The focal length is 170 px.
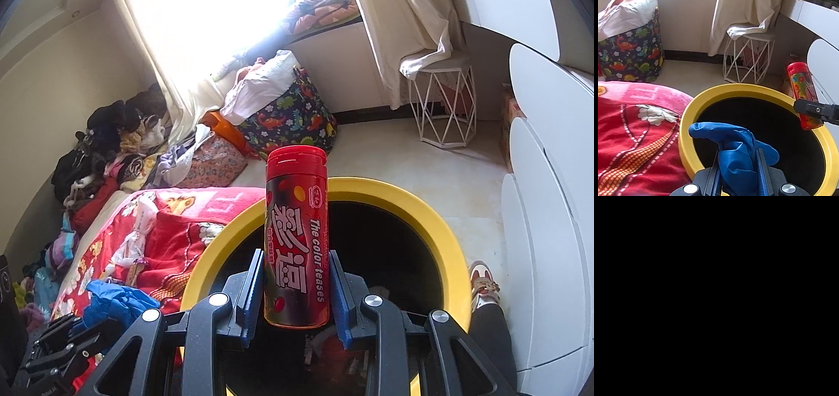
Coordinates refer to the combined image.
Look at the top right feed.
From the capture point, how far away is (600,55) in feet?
3.32

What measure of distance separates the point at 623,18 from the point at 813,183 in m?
1.17

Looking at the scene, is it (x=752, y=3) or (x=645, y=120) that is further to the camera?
(x=752, y=3)

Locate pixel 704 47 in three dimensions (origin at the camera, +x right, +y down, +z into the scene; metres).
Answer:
(-0.132, -0.441, 1.489)

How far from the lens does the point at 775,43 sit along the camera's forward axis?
52.77 inches

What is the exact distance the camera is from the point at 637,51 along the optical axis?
103.6 centimetres

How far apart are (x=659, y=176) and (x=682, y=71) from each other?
1.26 meters

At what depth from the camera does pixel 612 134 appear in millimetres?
248

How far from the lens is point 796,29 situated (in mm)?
1260

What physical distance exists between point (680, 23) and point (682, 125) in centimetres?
131.0

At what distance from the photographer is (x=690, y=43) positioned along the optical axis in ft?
4.78

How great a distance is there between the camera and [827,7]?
93.2cm

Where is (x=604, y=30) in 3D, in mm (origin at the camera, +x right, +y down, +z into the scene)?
(-704, -426, 849)

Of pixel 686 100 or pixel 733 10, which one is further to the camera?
pixel 733 10

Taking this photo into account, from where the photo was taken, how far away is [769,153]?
0.382 ft

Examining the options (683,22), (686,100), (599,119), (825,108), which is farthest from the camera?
(683,22)

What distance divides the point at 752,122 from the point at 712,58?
4.022 ft
